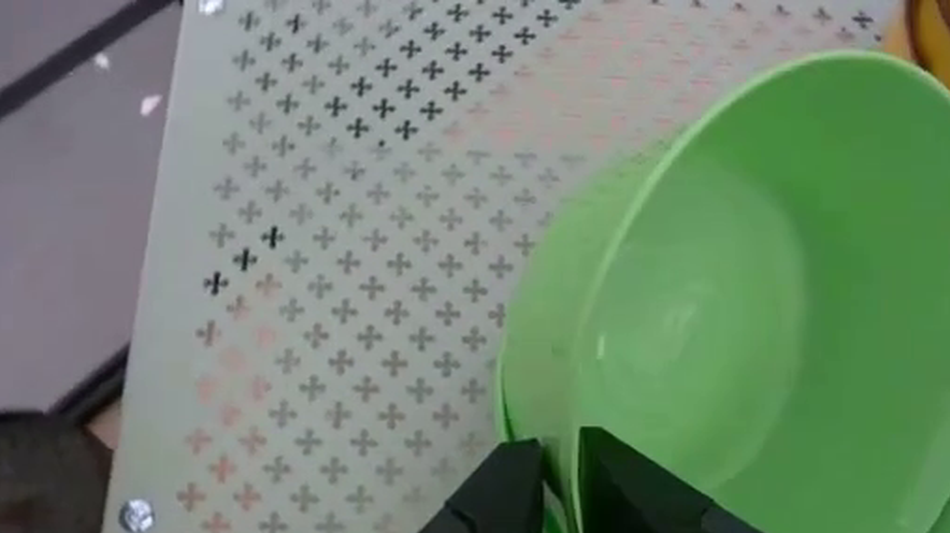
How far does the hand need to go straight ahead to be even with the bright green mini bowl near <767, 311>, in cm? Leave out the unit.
6.1
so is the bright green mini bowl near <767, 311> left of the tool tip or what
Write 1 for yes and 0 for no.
0
